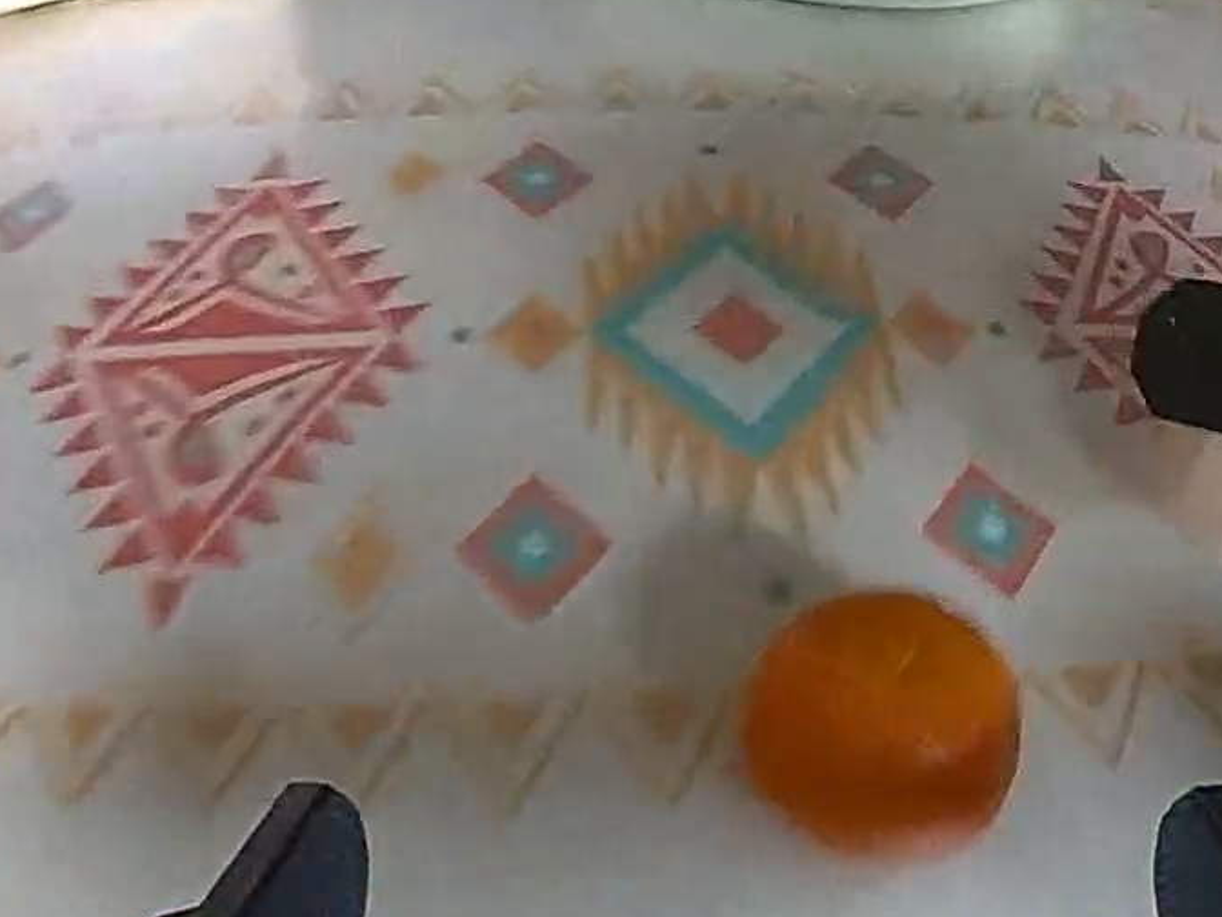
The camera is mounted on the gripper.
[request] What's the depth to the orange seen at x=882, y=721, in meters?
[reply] ~0.121 m
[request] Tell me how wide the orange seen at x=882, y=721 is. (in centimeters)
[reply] ~3.4 cm
